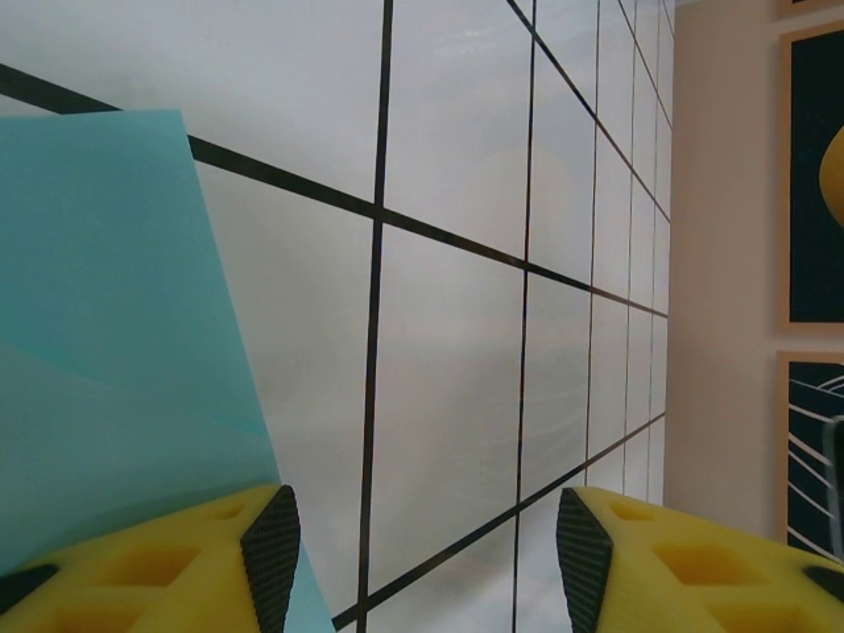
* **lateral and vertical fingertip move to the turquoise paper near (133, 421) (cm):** 4.7 left, 2.1 up
